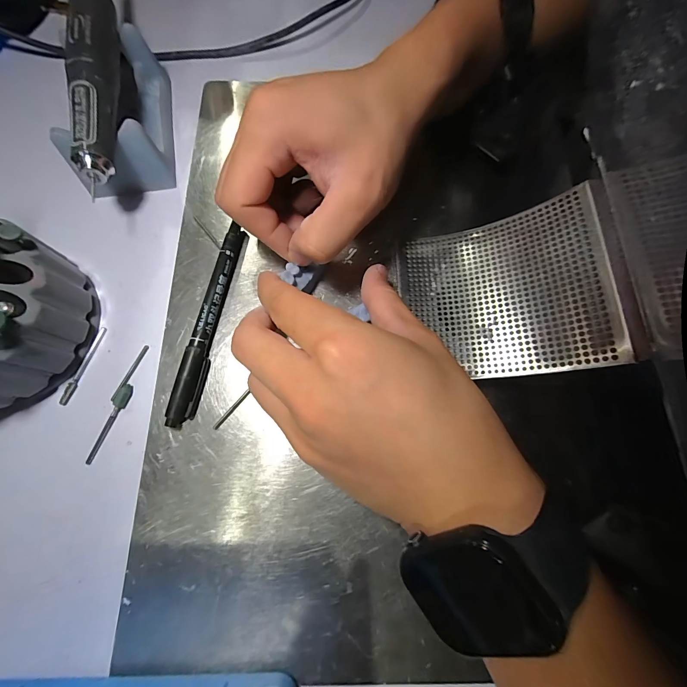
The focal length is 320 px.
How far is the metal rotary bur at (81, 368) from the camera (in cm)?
19.3
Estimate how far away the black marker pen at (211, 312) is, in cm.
19.6
